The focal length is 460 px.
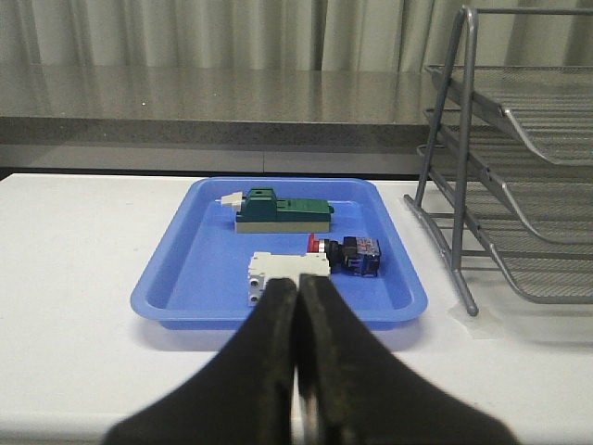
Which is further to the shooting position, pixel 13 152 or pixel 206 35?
pixel 206 35

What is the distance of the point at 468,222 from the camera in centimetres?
44.7

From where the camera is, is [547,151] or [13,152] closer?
[547,151]

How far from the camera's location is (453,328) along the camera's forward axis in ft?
1.340

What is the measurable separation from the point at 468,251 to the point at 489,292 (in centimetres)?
5.6

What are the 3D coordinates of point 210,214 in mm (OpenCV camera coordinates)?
(-114, 14, 602)

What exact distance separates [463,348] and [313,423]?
0.344 metres

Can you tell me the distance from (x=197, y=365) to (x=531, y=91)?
559mm

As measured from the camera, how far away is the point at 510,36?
1.146 meters

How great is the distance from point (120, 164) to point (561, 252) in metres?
0.623

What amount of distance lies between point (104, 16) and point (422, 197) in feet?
3.106

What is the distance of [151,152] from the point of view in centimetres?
72.1

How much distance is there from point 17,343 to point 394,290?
0.331 meters

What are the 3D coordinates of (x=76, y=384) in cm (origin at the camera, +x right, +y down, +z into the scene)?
(-16.4, 13.4, 34.2)

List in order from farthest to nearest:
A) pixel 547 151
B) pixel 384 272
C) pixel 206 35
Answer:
pixel 206 35
pixel 384 272
pixel 547 151

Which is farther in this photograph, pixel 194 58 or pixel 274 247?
pixel 194 58

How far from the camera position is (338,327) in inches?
3.35

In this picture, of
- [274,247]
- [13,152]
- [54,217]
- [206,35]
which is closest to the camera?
[274,247]

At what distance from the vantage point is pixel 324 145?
28.11 inches

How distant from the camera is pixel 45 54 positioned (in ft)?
3.781

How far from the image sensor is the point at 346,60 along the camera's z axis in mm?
1202

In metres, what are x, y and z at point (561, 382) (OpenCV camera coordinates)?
(0.203, 0.137, 0.354)

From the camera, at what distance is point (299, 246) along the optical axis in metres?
0.533
